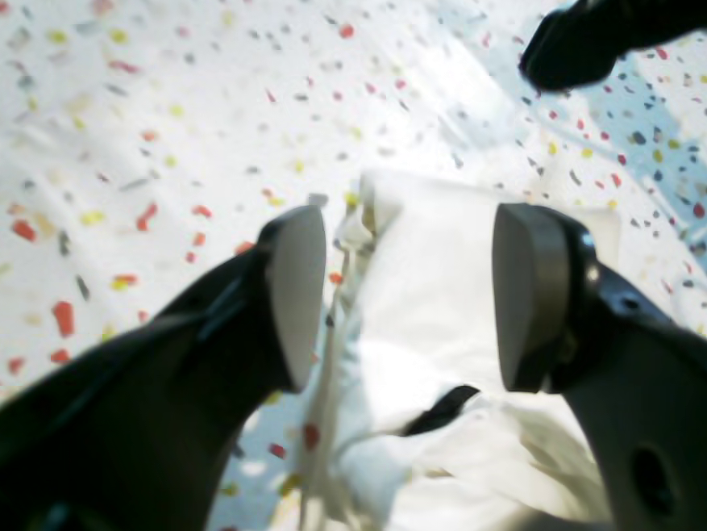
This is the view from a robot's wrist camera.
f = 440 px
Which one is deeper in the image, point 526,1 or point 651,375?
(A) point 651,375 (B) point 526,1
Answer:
B
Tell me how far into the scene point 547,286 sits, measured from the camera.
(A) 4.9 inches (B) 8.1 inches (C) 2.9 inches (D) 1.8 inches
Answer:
C
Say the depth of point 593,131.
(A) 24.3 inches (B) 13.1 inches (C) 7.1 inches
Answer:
B
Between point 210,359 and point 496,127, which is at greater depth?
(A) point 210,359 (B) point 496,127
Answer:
B
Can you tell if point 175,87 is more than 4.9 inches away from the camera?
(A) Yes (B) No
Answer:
A
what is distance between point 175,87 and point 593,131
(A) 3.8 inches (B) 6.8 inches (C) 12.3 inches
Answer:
C
